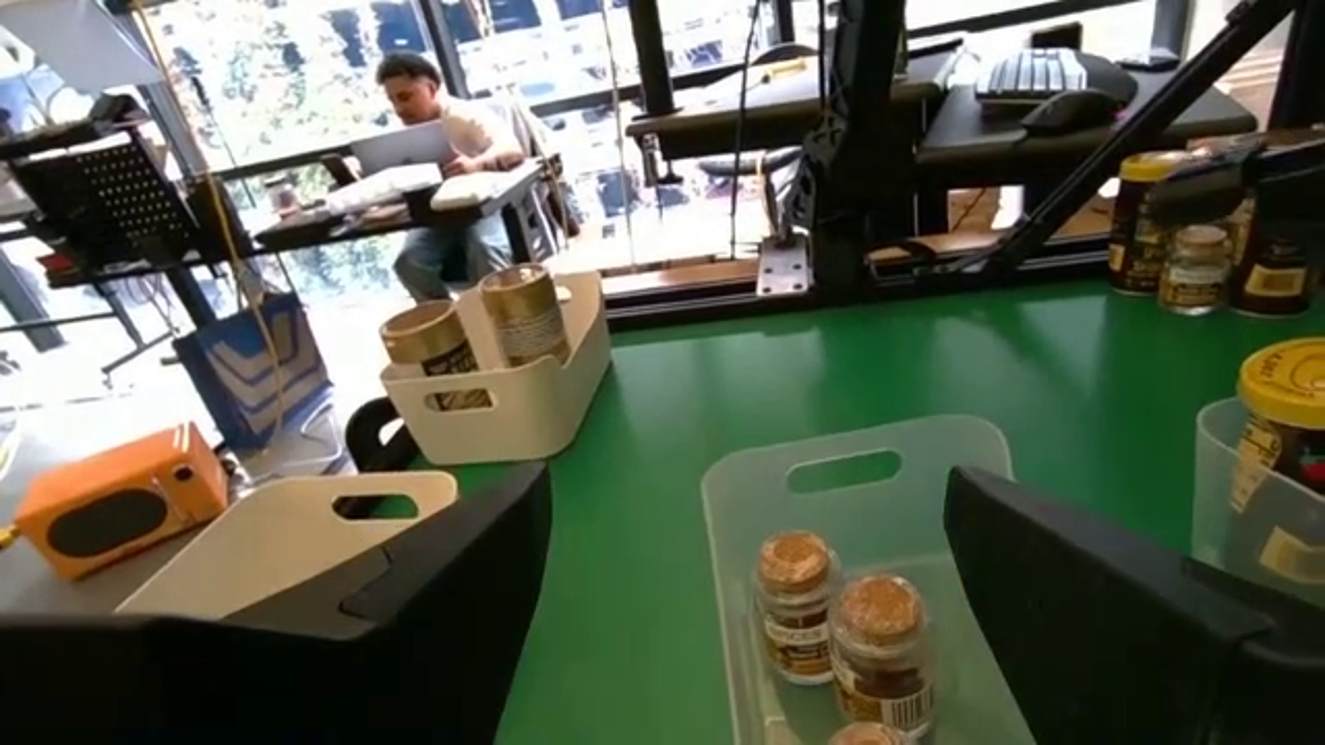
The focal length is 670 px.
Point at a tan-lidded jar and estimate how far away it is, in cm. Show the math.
Position in the image: (798, 561)
Endpoints: (797, 532), (797, 681)
Span in the image = 681 - 532 = 149 px
Physical span: about 6.4 cm
Distance from the camera = focal length * physical span / span in the image = 670 * 6.4 / 149 = 28.8 cm
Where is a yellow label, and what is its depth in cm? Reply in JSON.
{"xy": [1294, 559], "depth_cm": 25.7}
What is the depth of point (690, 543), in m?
0.400
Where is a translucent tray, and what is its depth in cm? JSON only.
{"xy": [876, 518], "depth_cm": 33.9}
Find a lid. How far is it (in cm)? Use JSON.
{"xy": [1280, 379], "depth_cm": 25.5}
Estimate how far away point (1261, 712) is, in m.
0.054
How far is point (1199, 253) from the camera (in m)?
0.502
